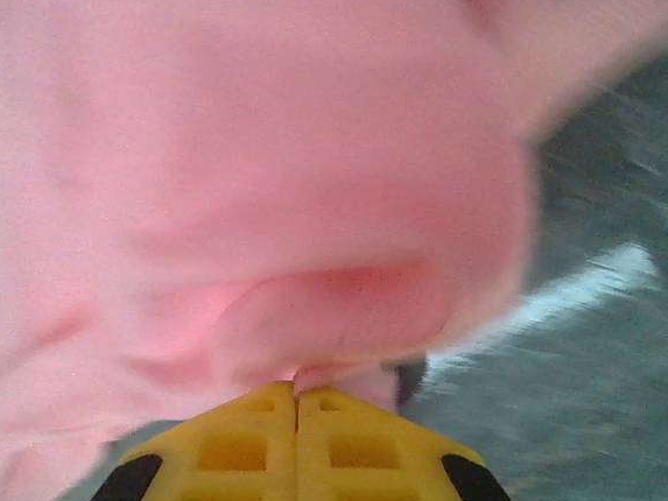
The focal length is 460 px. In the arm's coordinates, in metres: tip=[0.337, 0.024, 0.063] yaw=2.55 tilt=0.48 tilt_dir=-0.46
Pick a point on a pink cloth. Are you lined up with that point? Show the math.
Pink cloth: at (318, 307)
Spot straight below the gripper: (340, 342)
Gap right in the image: about -0.011 m
Gap up in the image: about 0.000 m
Image right, in the arm's axes = (cos(yaw), sin(yaw)) = (cos(2.55), sin(2.55)) = (-0.830, 0.558)
Image up, in the arm's axes = (-sin(yaw), cos(yaw)) = (-0.558, -0.830)
Move = gap right * image right + gap up * image up = -0.011 * (-0.830, 0.558) + 0.000 * (-0.558, -0.830) = (0.009, -0.006) m
New position = tip + move = (0.337, 0.024) + (0.009, -0.006) = (0.346, 0.018) m
Distance to move = sqrt(0.009^2 + (-0.006)^2) = 0.011 m
Lined up (within 0.02 m)? 0.011 < 0.02, so yes
